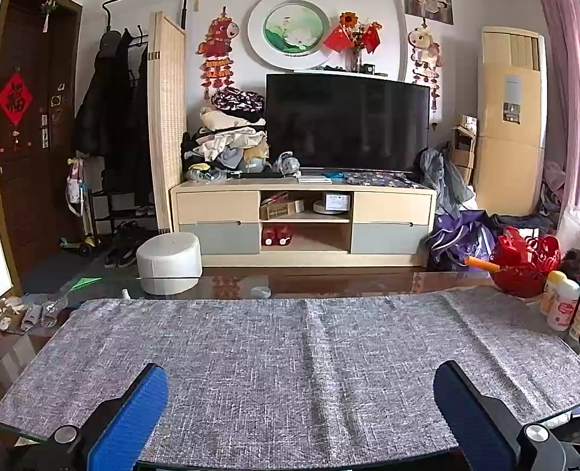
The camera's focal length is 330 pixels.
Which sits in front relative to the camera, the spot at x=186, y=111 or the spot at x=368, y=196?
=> The spot at x=368, y=196
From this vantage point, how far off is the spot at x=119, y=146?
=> 192 cm
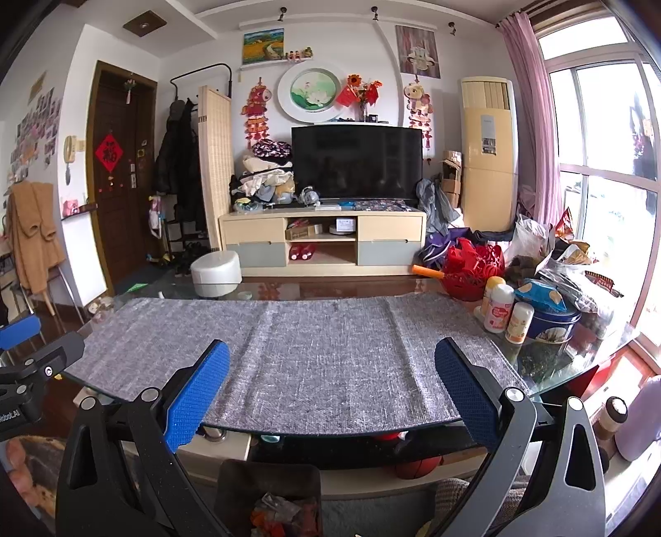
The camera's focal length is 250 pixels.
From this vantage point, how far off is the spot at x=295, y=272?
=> 185 cm
